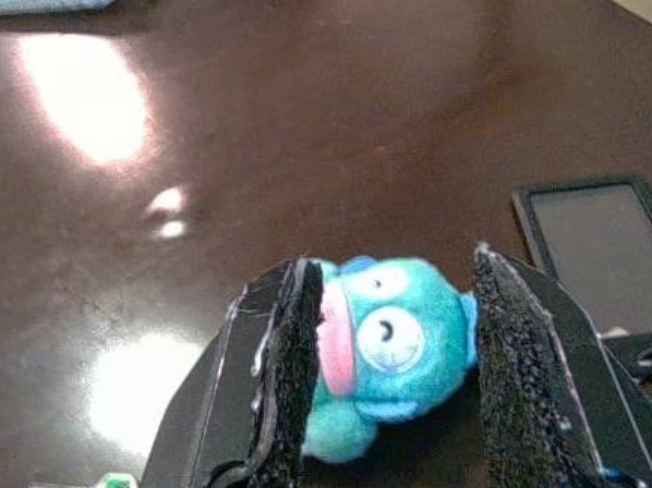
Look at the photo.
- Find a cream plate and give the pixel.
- This image doesn't seem to have a cream plate in it.
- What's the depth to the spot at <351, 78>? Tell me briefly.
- It's about 14.7in away.
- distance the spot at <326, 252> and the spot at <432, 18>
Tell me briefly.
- It's about 7.8in.
